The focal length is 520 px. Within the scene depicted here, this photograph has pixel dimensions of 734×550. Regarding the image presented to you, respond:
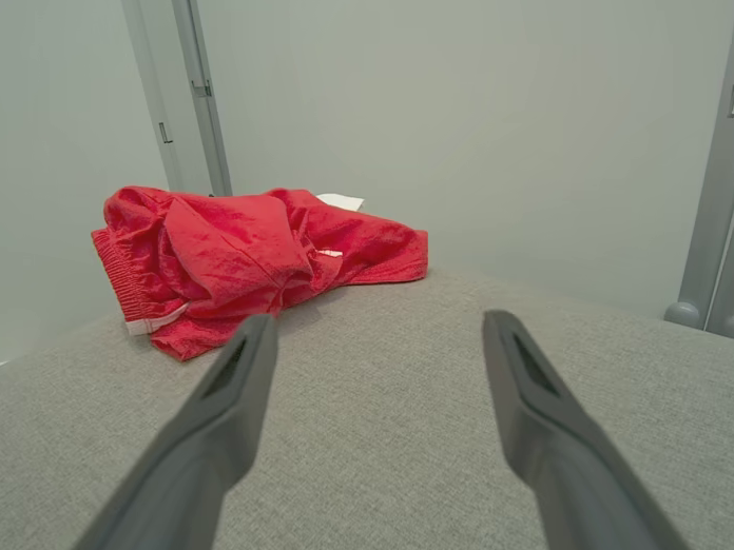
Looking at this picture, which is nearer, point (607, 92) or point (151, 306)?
point (151, 306)

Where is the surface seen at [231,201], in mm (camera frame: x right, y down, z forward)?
(-114, -62, 438)

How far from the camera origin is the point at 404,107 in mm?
844

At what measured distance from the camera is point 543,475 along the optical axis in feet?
0.254

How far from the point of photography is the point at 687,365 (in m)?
0.339

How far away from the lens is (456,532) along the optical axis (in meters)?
0.236

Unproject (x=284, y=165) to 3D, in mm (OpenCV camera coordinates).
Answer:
(-173, -229, 1094)

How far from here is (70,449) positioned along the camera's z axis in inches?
12.54

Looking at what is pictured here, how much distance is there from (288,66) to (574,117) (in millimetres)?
549

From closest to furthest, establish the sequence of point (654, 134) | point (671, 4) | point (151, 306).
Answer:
point (151, 306)
point (671, 4)
point (654, 134)

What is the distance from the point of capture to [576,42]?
0.645 meters

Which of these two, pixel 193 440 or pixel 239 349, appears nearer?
pixel 193 440

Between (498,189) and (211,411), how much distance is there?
0.751 meters

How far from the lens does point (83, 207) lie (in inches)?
33.08

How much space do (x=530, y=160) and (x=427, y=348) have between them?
462 mm

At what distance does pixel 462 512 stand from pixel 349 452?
2.77 inches

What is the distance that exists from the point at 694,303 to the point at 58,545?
0.709 m

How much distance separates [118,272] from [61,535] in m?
0.196

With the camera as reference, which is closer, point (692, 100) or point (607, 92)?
point (692, 100)

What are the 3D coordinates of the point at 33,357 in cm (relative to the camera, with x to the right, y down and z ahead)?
(-28.9, 7.2, 44.0)

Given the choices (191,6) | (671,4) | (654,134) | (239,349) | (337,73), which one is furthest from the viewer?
(191,6)

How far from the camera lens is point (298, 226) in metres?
0.512

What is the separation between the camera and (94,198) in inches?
33.48
